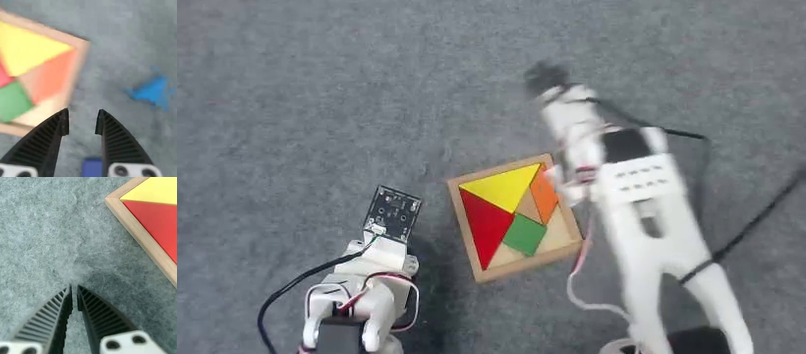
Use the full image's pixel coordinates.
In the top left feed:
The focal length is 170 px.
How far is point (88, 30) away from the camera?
186mm

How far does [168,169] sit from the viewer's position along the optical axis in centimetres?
23.4

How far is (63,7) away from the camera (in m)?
0.177

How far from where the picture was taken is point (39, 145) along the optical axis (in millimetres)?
88

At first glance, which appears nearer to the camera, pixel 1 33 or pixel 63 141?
pixel 1 33

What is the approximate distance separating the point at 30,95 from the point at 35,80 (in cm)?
1.8

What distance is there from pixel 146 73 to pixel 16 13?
6.33 inches

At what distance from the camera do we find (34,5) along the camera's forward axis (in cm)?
17.2

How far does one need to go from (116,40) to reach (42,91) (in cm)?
10.0

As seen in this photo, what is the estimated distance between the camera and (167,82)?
21.2 centimetres

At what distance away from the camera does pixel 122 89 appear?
0.205 meters

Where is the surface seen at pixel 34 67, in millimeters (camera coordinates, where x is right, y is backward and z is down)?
(-57, -173, -23)

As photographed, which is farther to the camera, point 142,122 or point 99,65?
point 142,122

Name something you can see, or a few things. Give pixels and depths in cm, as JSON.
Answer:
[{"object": "blue triangle", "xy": [153, 91], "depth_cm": 20.1}]

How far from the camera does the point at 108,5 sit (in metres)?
0.185

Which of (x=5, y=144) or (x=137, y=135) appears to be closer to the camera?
(x=5, y=144)

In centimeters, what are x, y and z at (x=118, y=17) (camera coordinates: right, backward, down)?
(3.3, -18.9, -7.9)

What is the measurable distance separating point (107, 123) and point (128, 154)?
2.8cm
